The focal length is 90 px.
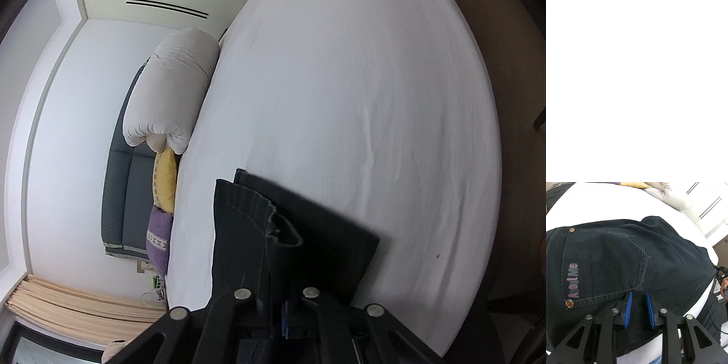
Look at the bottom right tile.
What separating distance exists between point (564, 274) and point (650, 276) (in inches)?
5.43

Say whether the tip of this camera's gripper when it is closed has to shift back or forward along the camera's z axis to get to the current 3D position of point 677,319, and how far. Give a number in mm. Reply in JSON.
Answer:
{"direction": "back", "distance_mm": 64}

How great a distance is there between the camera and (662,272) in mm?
165

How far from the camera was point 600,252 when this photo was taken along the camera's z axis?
130mm

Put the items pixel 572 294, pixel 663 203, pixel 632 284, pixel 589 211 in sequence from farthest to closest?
pixel 663 203
pixel 589 211
pixel 632 284
pixel 572 294

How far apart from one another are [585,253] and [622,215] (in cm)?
19.9

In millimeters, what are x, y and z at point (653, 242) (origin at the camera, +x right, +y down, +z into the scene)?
(39, -73, 193)

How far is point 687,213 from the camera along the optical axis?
163.9 cm

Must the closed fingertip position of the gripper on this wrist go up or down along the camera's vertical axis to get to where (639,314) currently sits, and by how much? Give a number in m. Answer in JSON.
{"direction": "down", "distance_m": 0.027}

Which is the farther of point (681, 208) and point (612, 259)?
point (681, 208)

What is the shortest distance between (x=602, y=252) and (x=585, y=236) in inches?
2.08

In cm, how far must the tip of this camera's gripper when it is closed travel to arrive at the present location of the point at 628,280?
3.0

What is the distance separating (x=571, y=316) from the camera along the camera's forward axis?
0.250 feet

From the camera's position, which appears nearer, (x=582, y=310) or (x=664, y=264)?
(x=582, y=310)

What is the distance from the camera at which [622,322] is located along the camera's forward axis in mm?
65

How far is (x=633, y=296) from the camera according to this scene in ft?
0.432

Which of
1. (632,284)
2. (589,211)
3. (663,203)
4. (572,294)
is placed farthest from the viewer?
(663,203)

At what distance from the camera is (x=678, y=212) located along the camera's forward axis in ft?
2.503

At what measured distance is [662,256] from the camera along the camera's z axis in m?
0.182

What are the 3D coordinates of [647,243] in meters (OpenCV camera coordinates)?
(0.022, -0.065, 0.183)

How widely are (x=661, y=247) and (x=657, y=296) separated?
0.116 metres

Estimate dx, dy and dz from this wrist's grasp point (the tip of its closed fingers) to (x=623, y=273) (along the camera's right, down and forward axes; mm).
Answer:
(-24, -35, 4)

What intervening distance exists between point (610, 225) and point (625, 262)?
4.06 inches

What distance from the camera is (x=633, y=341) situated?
93mm

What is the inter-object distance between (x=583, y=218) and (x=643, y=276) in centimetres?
22.0

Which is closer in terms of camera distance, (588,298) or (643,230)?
(588,298)

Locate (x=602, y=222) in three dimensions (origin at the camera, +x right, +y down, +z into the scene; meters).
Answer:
(-0.079, -0.114, 0.161)
